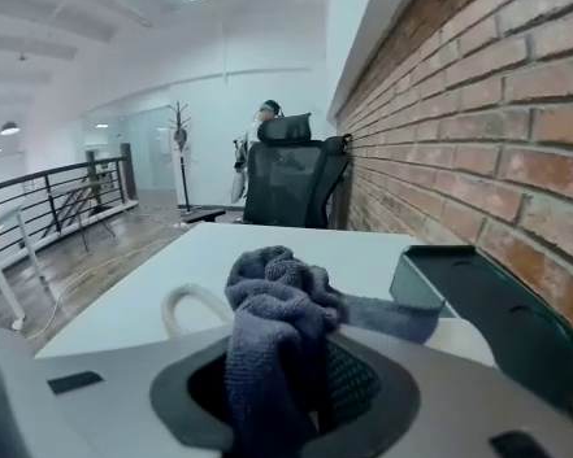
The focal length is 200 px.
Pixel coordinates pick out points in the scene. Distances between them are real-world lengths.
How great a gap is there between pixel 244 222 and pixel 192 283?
922 mm

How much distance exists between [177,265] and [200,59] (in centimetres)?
358.3

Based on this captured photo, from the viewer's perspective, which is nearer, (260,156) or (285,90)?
(260,156)

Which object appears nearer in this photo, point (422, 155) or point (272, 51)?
point (422, 155)

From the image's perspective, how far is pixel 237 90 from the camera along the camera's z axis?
2524 mm

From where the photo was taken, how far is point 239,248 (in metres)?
0.42

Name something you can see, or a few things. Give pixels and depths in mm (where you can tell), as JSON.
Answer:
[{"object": "handset", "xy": [186, 291], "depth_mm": 259}, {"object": "cloth", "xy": [268, 296]}]

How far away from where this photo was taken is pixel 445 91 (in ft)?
1.02

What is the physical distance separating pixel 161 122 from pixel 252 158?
9.873 feet

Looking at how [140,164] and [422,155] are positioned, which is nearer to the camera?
[422,155]

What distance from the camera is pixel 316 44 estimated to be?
2.16m

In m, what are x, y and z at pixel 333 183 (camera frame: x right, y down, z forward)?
(0.336, -0.327, 1.367)

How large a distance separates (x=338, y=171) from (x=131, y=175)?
13.304ft

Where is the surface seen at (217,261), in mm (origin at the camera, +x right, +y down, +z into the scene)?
(-132, 63, 364)

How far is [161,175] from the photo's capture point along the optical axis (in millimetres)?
3278

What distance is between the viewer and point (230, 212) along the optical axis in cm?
317.5

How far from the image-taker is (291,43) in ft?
7.15

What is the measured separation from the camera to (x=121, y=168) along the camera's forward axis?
3.15 metres
